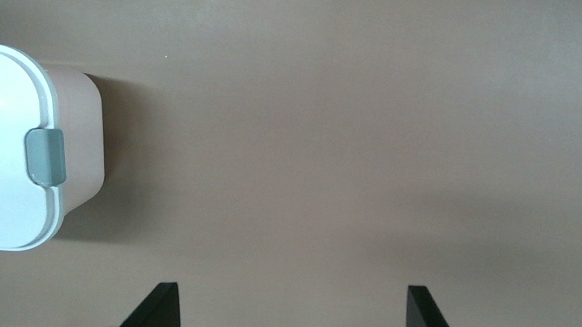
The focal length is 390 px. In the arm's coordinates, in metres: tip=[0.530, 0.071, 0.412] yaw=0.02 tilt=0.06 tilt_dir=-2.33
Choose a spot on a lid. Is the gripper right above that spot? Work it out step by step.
Lid: pixel (32, 140)
Spot straight below the gripper: (324, 150)
Offset right in the image ≈ -0.311 m
Offset up in the image ≈ 0.039 m
Image right, in the arm's axes = (cos(yaw), sin(yaw)) = (cos(0.02), sin(0.02)) = (1.000, 0.020)
Image up, in the arm's axes = (-sin(yaw), cos(yaw)) = (-0.020, 1.000)
Move = offset right * image right + offset up * image up = -0.311 * (1.000, 0.020) + 0.039 * (-0.020, 1.000) = (-0.312, 0.033) m
Target = tip + move = (0.530, 0.071) + (-0.312, 0.033) = (0.218, 0.104) m
Distance to move = sqrt((-0.312)^2 + 0.033^2) = 0.314 m
Lined up (within 0.02 m)? 0.314 >= 0.02, so no
